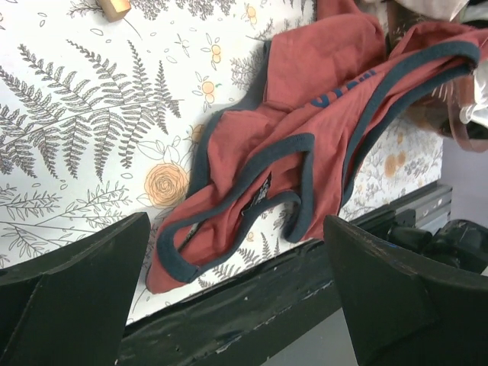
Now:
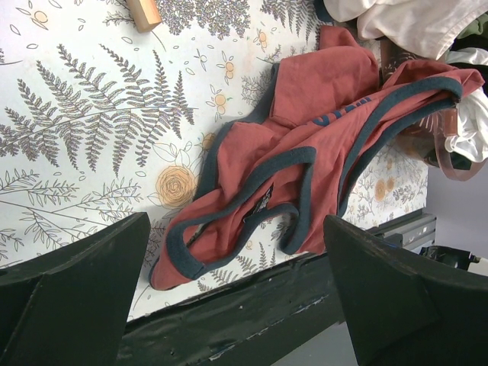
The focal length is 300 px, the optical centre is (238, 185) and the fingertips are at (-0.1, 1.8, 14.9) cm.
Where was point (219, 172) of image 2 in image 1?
[210, 167]
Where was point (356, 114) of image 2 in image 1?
[359, 91]
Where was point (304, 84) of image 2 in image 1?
[300, 62]
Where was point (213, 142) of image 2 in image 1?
[203, 134]
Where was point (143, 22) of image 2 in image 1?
[111, 10]
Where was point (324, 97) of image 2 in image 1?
[323, 74]
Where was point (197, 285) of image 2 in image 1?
[198, 282]
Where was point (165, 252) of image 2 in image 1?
[156, 257]
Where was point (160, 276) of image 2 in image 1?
[154, 281]
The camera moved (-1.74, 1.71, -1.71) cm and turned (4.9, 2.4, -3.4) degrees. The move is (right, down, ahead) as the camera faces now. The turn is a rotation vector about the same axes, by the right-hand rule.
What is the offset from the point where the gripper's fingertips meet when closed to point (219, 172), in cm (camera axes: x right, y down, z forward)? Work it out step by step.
Match in image 1: (210, 167)
Lens distortion: small
With the camera's turn undone = (210, 167) rotated by (-4.9, -2.4, 3.4) degrees = (198, 191)
Shift in x = 198 - 219 = -21 px
Pixels from centre = 198 - 238 = -40 px
Depth = (focal length * move right - pixels from centre * move ahead) / shift = (300 * (-1.74) - (-40) * (-1.71)) / (-21) = (-522 - 68.4) / (-21) = -590.4 / (-21) = 28.1 cm
Right of the camera = (x - centre x) * depth / focal length = (219 - 238) * 28.1 / 300 = -1.8 cm
Down from the camera = (y - centre y) * depth / focal length = (172 - 185) * 28.1 / 300 = -1.2 cm
Offset = (right, down, depth) - fingertips = (-1.8, -1.2, 28.1) - (-0.1, 1.8, 14.9) = (-1.7, -3.0, 13.2) cm
Between the fingers? no
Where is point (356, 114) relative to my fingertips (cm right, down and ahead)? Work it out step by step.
Match in image 1: (359, 91)
Lens distortion: small
With the camera's turn undone = (359, 91) rotated by (-4.9, -2.4, 3.4) degrees = (347, 126)
Shift in y = 126 - 114 = 12 px
Pixels from centre = 126 - 185 = -59 px
Depth = (focal length * move down - pixels from centre * move ahead) / shift = (300 * 1.71 - (-59) * (-1.71)) / 12 = (513 - 100.89) / 12 = 412.11 / 12 = 34.3 cm
Right of the camera = (x - centre x) * depth / focal length = (356 - 238) * 34.3 / 300 = 13.5 cm
Down from the camera = (y - centre y) * depth / focal length = (114 - 185) * 34.3 / 300 = -8.1 cm
Offset = (right, down, depth) - fingertips = (13.5, -8.1, 34.3) - (-0.1, 1.8, 14.9) = (13.6, -9.9, 19.4) cm
Between the fingers? no
